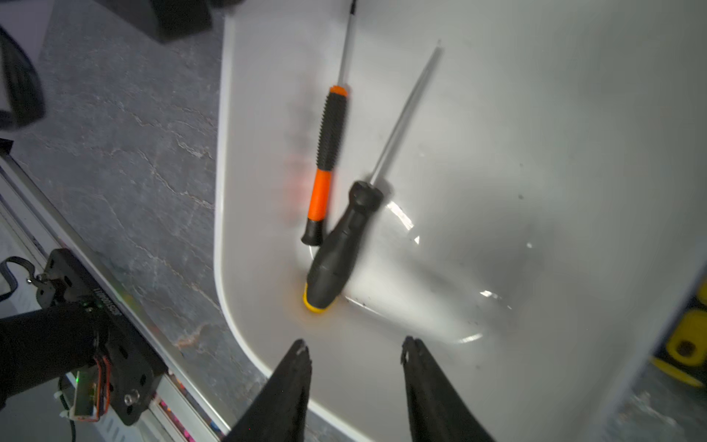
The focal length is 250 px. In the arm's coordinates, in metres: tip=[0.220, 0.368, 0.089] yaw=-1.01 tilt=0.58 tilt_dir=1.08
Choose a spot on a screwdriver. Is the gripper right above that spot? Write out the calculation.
Screwdriver: at (335, 258)
Where the gripper would land: (389, 303)
Error right in the image ~ -0.028 m
Error up in the image ~ 0.028 m
Image right, in the arm's axes = (cos(yaw), sin(yaw)) = (cos(-1.01), sin(-1.01)) = (0.532, -0.847)
Image up, in the arm's axes = (-sin(yaw), cos(yaw)) = (0.847, 0.532)
Move = error right * image right + error up * image up = -0.028 * (0.532, -0.847) + 0.028 * (0.847, 0.532) = (0.009, 0.039) m
Target = tip + move = (0.220, 0.368) + (0.009, 0.039) = (0.229, 0.407) m
Distance to move = sqrt(0.009**2 + 0.039**2) = 0.040 m
Lined up (within 0.02 m)? 0.040 >= 0.02, so no
